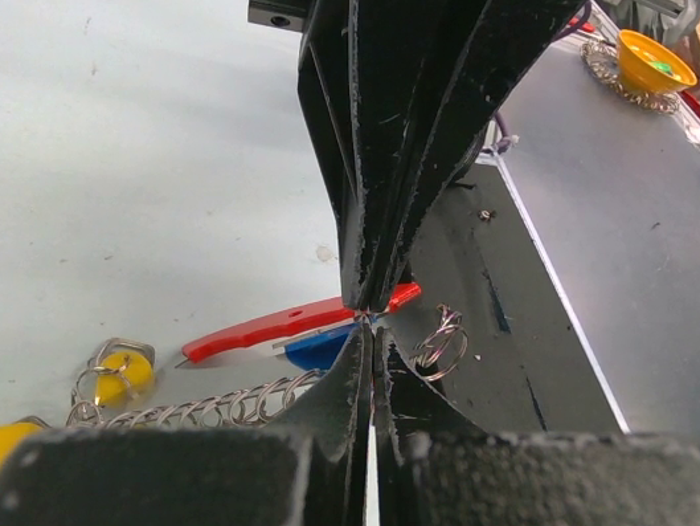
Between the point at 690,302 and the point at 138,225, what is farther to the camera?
the point at 690,302

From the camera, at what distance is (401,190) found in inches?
5.30

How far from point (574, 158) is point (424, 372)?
0.347m

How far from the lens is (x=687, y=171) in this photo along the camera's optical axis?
0.607 meters

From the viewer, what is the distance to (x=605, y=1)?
3.753 ft

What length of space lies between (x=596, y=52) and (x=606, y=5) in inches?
21.47

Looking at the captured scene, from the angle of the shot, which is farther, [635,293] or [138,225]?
[635,293]

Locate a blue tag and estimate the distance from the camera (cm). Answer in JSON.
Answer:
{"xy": [320, 349], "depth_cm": 19.2}

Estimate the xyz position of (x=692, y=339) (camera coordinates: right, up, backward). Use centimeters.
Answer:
(27.5, -6.1, -39.6)

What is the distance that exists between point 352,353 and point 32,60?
35.1 centimetres

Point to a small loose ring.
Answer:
(441, 343)

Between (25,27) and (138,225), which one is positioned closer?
(138,225)

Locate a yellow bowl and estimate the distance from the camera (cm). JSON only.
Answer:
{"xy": [651, 61], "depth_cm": 71.8}

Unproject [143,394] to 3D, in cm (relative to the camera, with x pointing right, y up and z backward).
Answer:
(-9.3, -5.9, -23.6)

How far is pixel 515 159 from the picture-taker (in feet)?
1.582

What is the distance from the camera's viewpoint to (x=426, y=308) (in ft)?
1.065

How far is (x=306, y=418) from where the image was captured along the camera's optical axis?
0.267 feet

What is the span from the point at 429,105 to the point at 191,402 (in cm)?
18.3

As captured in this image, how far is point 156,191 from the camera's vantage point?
12.41 inches

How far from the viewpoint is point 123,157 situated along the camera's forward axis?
32.4cm
